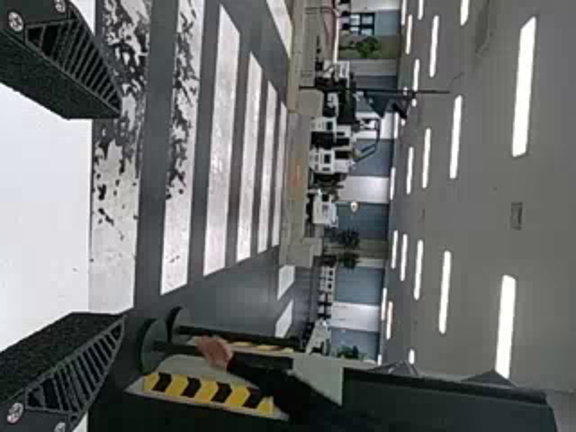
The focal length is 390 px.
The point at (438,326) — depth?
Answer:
6459 millimeters or so.
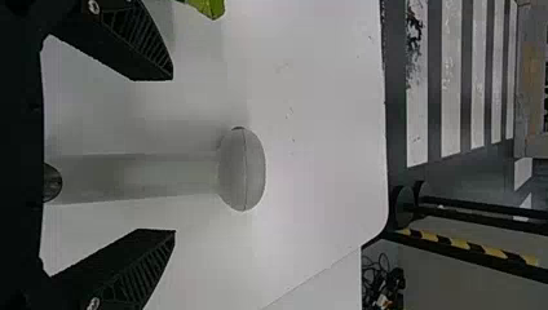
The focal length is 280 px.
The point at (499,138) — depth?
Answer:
4181 millimeters or so.
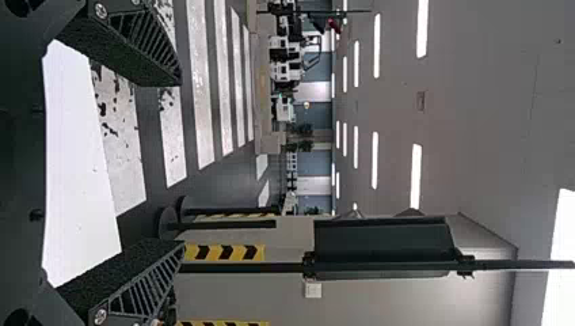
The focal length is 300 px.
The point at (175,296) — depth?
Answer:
2315 millimeters or so.
